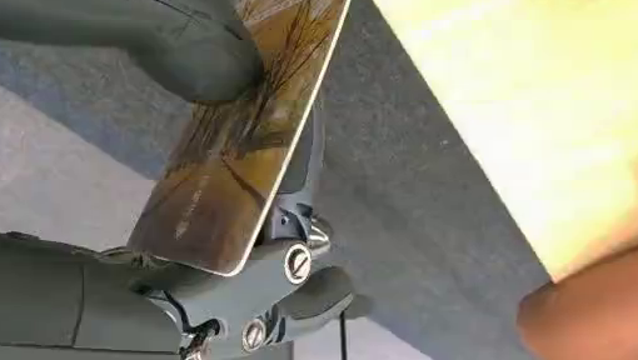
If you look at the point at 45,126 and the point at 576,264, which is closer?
the point at 576,264

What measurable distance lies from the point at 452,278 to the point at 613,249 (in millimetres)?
1777

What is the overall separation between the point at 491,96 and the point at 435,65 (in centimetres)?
4.2

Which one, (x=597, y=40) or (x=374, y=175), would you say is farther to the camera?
(x=374, y=175)

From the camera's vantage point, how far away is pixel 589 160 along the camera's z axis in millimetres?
367

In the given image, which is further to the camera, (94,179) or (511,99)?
(94,179)

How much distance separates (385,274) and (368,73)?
1.064 meters

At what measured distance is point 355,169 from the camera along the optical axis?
1.607m

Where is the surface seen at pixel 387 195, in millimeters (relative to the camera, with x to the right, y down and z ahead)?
(203, 45, 1724)

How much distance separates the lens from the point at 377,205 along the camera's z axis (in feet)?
5.798

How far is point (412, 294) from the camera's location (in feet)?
7.565

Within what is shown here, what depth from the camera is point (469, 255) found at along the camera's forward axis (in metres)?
2.039

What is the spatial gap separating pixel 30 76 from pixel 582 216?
1271 mm

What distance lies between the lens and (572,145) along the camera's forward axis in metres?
0.356

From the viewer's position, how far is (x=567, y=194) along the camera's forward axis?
1.304 ft

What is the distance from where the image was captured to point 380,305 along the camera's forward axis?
238.3cm

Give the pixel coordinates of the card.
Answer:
(263, 90)

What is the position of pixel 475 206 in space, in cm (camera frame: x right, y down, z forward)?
(48.2, 8.0, 178.9)
